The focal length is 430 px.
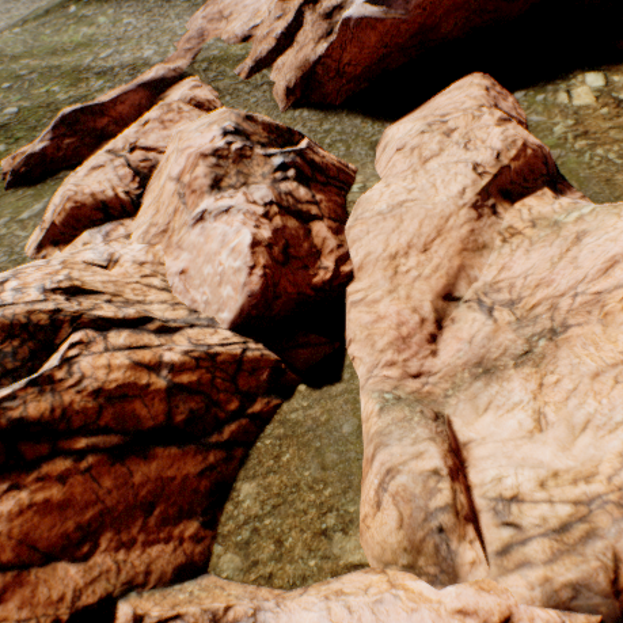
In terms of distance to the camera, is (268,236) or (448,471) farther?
(268,236)

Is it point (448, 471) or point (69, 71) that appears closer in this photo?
point (448, 471)

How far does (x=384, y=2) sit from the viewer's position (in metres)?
31.8

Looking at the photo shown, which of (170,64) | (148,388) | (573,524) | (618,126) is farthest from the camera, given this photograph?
(170,64)

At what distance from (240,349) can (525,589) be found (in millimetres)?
13024

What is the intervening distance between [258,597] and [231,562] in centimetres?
176

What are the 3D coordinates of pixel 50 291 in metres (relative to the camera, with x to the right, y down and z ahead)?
(-10.60, -0.81, 18.94)

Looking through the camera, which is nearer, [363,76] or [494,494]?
[494,494]

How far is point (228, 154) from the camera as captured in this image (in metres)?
23.5

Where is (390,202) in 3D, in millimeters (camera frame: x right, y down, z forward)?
(4176, -5638, 22421)

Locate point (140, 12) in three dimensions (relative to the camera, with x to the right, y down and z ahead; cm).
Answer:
(-2016, -3569, 5464)

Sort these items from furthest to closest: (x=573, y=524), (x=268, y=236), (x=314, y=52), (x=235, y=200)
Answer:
(x=314, y=52), (x=235, y=200), (x=268, y=236), (x=573, y=524)

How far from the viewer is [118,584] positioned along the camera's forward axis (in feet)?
46.2

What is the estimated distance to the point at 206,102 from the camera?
1438 inches

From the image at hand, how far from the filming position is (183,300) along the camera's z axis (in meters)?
22.3

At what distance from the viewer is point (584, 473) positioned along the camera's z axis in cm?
1255

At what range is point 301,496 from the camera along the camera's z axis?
16.1 m

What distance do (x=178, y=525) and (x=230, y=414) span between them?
13.9 ft

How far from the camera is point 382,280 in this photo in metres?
20.2

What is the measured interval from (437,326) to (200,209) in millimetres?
13437

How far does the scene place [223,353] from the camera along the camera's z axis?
18.5m

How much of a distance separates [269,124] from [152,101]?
1782cm

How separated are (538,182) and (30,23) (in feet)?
234
